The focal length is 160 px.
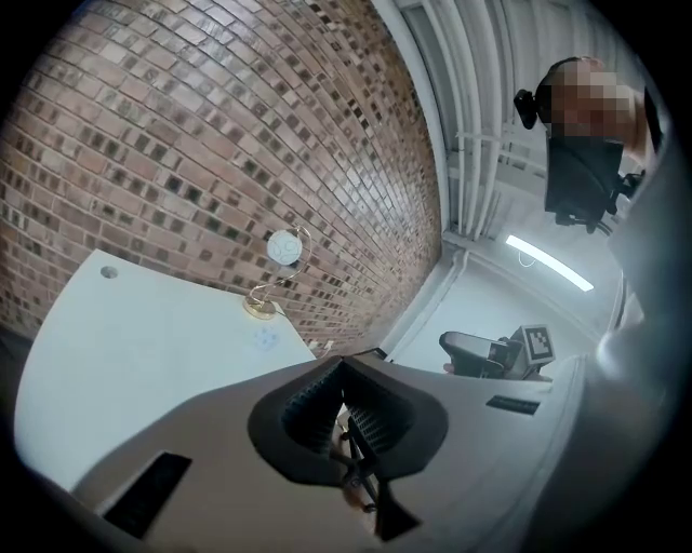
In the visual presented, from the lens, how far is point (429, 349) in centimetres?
256.3

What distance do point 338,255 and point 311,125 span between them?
0.713m

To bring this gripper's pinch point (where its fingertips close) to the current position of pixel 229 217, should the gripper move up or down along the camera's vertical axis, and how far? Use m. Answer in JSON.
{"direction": "up", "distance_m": 0.258}

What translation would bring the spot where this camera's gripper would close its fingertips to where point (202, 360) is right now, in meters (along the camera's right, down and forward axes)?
(-0.347, 0.163, 0.188)

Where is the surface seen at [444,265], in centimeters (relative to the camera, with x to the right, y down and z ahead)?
(217.4, -14.6, 309.6)

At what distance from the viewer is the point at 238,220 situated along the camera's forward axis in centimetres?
55.4

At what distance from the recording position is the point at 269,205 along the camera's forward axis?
1.994 feet

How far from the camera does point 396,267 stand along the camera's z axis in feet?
5.688

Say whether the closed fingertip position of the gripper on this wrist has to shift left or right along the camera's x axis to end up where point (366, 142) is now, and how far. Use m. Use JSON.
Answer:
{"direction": "right", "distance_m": 0.122}

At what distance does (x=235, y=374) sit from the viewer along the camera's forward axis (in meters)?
0.335

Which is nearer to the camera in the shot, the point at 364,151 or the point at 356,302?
the point at 364,151

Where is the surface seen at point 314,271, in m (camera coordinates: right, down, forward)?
(-0.163, -0.003, 0.957)

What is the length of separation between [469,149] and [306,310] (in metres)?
2.352

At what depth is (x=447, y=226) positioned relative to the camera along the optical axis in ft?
7.951

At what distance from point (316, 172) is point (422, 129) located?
1.021 meters

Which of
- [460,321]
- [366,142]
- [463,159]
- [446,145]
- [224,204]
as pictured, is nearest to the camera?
[224,204]

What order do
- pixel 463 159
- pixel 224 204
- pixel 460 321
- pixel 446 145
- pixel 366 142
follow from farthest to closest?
pixel 460 321 → pixel 446 145 → pixel 463 159 → pixel 366 142 → pixel 224 204

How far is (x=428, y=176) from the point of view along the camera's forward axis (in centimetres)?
131.2

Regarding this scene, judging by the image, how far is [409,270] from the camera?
81.83 inches

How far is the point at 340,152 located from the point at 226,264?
0.719m

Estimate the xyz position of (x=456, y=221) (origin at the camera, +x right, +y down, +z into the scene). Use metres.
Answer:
(2.173, -0.949, 2.634)

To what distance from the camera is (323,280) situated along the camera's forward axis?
1.053 metres

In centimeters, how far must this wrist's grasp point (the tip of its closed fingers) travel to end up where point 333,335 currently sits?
154.6

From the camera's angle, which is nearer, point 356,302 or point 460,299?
point 356,302

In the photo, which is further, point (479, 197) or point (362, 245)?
point (479, 197)

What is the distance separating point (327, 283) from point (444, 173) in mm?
1796

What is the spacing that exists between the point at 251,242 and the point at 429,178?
1621 millimetres
